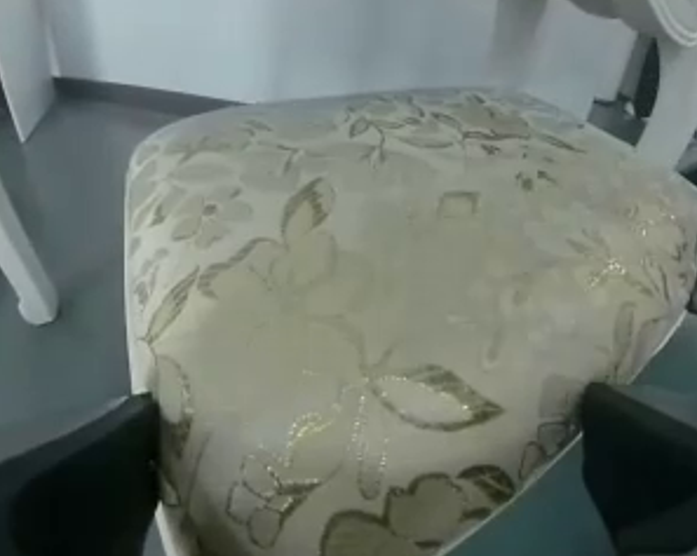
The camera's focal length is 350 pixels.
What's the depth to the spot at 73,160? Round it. ~97 cm
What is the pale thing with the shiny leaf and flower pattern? An upholstered chair seat
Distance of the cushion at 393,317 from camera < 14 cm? yes
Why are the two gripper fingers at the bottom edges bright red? They aren't red; the gripper fingers are black.
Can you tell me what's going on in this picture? A gripper with two dark fingers is positioned at a cream, floral-patterned chair seat in a room with a grey floor and pale walls.
